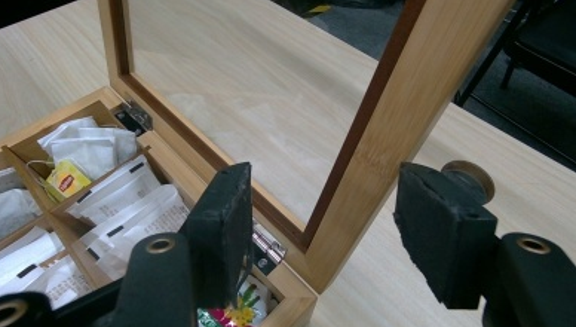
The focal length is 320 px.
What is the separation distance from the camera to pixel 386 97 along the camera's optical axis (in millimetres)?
103

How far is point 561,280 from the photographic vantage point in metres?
0.05

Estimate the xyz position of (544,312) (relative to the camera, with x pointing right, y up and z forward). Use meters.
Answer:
(0.039, -0.023, 0.047)

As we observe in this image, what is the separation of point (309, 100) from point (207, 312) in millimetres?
129

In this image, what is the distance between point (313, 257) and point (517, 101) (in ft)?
4.62

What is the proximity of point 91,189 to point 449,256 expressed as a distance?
210 millimetres

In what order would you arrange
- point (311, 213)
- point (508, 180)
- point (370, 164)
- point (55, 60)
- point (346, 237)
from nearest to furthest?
point (370, 164) → point (346, 237) → point (311, 213) → point (508, 180) → point (55, 60)

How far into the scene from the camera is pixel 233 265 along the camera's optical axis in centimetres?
7.4

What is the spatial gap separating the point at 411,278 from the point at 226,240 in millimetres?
220

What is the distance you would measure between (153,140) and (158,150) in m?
0.01

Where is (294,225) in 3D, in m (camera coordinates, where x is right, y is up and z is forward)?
(0.004, -0.033, 0.173)

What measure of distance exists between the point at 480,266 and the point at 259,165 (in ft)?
0.42

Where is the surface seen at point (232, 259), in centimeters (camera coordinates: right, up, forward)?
(-1.3, -2.2, 7.3)

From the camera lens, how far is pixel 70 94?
0.36m

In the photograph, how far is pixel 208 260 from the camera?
70 mm

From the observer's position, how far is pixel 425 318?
0.23 m

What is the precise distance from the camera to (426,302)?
23.6 cm

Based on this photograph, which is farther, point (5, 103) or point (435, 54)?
point (5, 103)

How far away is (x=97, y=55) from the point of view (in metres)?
0.40

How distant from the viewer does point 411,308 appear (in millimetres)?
234

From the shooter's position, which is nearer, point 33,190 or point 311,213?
point 311,213

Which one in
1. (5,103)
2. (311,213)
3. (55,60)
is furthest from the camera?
(55,60)

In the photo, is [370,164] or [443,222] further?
[370,164]
